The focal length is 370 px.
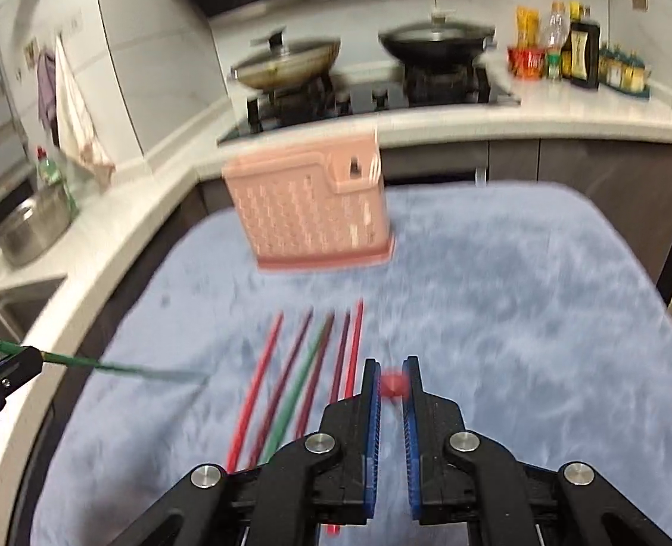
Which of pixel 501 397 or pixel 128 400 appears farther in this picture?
pixel 128 400

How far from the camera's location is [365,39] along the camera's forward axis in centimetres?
110.1

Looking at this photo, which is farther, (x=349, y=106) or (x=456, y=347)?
(x=349, y=106)

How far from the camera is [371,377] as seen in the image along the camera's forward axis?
0.369 feet

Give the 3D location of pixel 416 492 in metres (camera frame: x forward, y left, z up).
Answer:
(0.067, -0.015, -0.047)

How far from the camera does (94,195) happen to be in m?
0.917

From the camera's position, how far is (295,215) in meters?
0.442

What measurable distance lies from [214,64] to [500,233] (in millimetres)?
1228

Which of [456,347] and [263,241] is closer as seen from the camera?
[456,347]

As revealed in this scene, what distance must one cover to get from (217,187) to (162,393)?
0.620 metres

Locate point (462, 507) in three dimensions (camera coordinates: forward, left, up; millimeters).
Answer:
(62, -24, -49)

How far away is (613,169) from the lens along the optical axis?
0.692m

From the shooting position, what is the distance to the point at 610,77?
82.1cm

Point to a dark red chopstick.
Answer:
(394, 385)

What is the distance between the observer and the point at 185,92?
1.007 metres

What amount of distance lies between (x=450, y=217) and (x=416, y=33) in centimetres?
64.0

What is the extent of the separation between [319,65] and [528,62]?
0.647 m

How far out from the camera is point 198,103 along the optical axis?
1.091m
